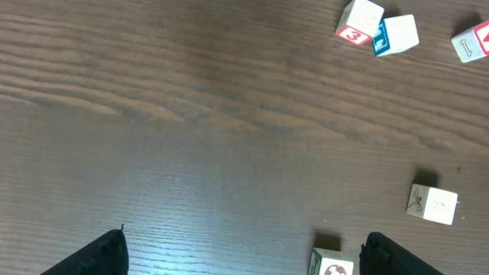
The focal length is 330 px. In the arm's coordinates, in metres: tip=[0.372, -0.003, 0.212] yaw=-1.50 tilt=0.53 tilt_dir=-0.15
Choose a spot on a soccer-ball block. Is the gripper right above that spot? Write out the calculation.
Soccer-ball block: pixel (330, 266)
Going straight down, the gripper lands at: (214, 182)
Gap right in the picture ≈ 0.103 m
Gap up in the picture ≈ -0.072 m
Picture right, in the arm's axes = (cos(yaw), sin(yaw)) = (cos(-1.50), sin(-1.50)) = (0.071, -0.997)
Picture up, in the arm's axes = (-sin(yaw), cos(yaw)) = (0.997, 0.071)
Move = gap right * picture right + gap up * picture up = 0.103 * (0.071, -0.997) + (-0.072) * (0.997, 0.071) = (-0.064, -0.108) m
Target = tip + move = (0.372, -0.003) + (-0.064, -0.108) = (0.308, -0.111) m
Distance to move = sqrt((-0.064)^2 + (-0.108)^2) = 0.126 m
Lined up (within 0.02 m)? 0.126 >= 0.02, so no
